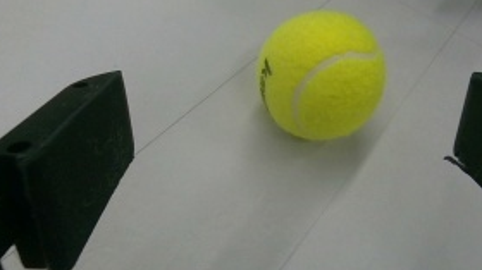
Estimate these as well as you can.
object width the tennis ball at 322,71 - 5.9 cm
